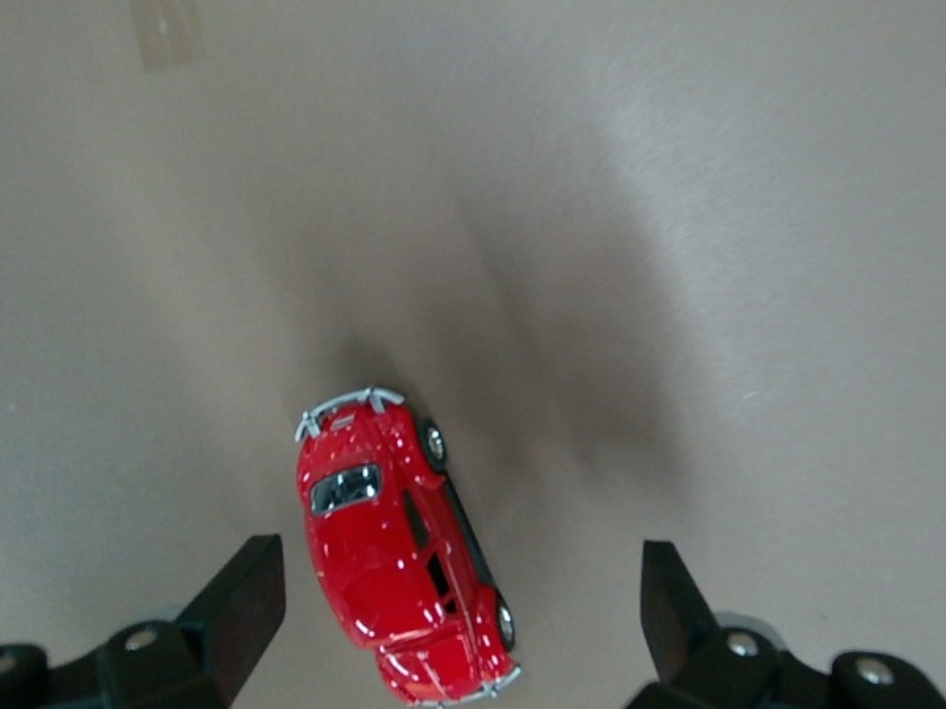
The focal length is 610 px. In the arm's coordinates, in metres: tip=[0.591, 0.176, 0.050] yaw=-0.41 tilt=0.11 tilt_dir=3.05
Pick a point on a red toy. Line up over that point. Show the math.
Red toy: at (404, 575)
Where the gripper would land: (491, 482)
Error right in the image ≈ -0.023 m
Error up in the image ≈ -0.015 m
Image right, in the arm's axes = (cos(yaw), sin(yaw)) = (cos(-0.41), sin(-0.41)) = (0.917, -0.399)
Image up, in the arm's axes = (-sin(yaw), cos(yaw)) = (0.399, 0.917)
Move = error right × image right + error up × image up = -0.023 × (0.917, -0.399) + (-0.015) × (0.399, 0.917) = (-0.027, -0.005) m
New position = tip + move = (0.591, 0.176) + (-0.027, -0.005) = (0.564, 0.171) m
Distance to move = √((-0.027)² + (-0.005)²) = 0.027 m
Lined up before moving (within 0.02 m)? 0.027 ≥ 0.02, so no
